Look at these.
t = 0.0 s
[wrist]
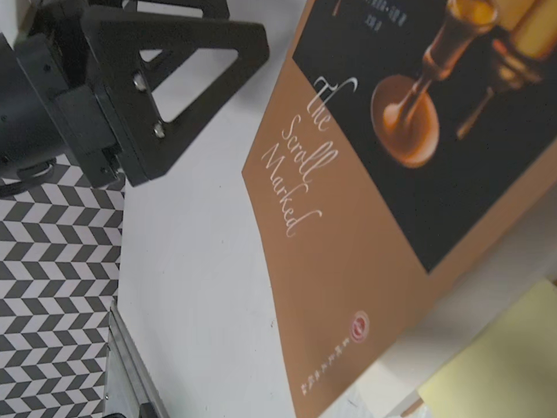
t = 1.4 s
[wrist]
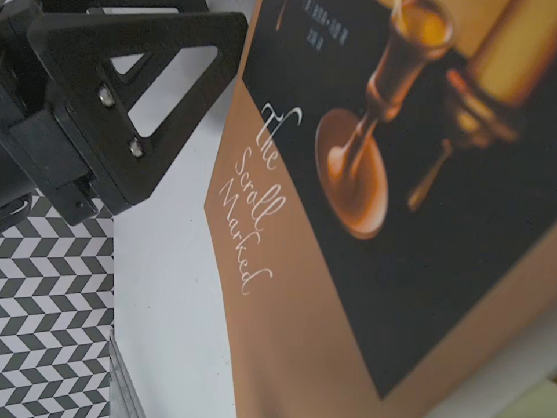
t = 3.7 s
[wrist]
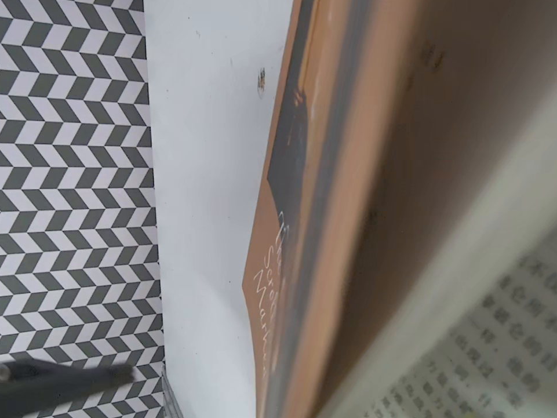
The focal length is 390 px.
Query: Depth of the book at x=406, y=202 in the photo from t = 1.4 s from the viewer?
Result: 0.076 m
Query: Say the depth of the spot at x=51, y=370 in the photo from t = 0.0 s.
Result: 0.523 m
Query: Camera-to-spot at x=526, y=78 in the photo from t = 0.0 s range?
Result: 0.090 m
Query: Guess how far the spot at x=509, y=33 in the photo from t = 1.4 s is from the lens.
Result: 0.063 m
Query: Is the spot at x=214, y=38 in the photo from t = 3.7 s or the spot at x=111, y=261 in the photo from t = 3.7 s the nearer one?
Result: the spot at x=214, y=38 in the photo from t = 3.7 s
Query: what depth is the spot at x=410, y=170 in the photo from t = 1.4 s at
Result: 0.076 m
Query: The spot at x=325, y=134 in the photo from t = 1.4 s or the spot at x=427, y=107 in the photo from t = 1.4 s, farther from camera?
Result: the spot at x=325, y=134 in the photo from t = 1.4 s
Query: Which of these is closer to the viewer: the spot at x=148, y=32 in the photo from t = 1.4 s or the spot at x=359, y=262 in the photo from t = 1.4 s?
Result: the spot at x=359, y=262 in the photo from t = 1.4 s
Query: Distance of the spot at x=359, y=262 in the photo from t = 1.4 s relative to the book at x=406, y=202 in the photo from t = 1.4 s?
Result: 0.017 m
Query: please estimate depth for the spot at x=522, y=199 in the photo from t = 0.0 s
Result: 0.087 m
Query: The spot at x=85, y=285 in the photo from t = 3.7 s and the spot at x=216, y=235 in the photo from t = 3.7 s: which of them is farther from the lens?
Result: the spot at x=85, y=285 in the photo from t = 3.7 s
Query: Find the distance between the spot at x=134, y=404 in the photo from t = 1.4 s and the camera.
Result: 0.391 m
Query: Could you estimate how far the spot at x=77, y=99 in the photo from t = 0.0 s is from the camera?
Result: 0.162 m
